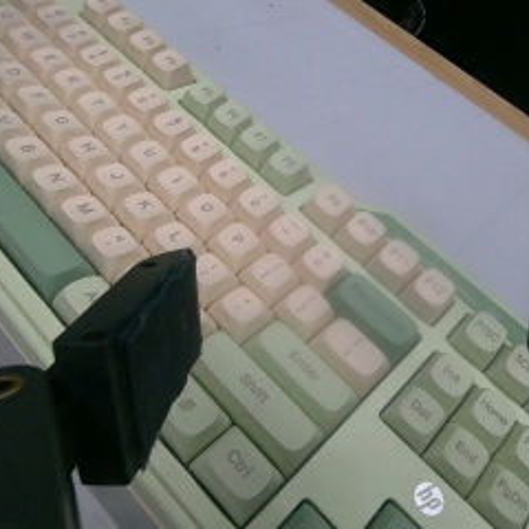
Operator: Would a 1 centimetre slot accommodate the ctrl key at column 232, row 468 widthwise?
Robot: no
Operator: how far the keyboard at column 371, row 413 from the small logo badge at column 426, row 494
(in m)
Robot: Somewhere around 0.031 metres.
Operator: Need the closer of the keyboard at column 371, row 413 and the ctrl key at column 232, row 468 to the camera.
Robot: Looks like the ctrl key.
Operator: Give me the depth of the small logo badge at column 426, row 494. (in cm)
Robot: Around 15.3 centimetres.
